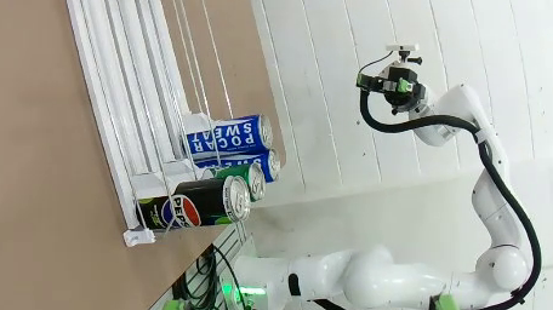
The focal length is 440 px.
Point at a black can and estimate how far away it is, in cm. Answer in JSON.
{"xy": [206, 201], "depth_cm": 49.1}
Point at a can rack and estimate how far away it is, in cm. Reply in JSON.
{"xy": [144, 116], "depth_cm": 58.9}
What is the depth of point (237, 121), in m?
0.63
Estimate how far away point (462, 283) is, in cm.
86.0
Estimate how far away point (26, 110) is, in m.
0.41
